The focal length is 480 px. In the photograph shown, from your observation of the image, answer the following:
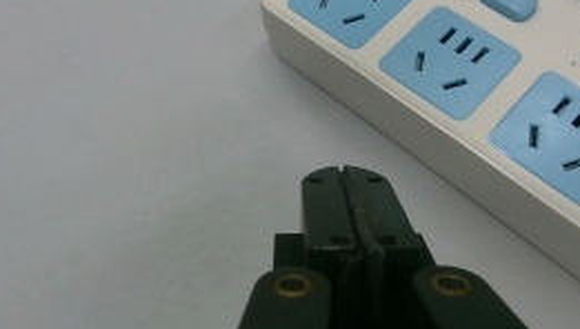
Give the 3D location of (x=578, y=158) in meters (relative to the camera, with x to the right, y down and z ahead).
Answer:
(0.084, -0.002, 0.138)

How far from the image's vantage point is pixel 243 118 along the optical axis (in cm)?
19.1

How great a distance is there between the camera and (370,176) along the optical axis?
0.117m

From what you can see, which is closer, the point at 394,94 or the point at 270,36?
the point at 394,94

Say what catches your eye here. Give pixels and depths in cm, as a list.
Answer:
- strip (501, 87): 15.0 cm

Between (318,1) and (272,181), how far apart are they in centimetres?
6.7

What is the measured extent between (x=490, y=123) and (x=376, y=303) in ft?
0.290

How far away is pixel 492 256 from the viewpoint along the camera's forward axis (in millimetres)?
157

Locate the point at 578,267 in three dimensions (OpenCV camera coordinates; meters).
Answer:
(0.089, 0.032, 0.144)

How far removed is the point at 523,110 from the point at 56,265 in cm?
16.6

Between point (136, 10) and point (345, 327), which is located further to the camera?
point (136, 10)

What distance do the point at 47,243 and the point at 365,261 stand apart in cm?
14.1

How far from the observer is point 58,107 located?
8.04 inches

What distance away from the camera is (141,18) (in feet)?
0.723

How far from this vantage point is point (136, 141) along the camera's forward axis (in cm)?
19.3

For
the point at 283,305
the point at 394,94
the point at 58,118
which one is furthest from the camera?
the point at 58,118

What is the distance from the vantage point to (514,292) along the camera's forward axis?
15.2cm

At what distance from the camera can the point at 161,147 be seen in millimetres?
190
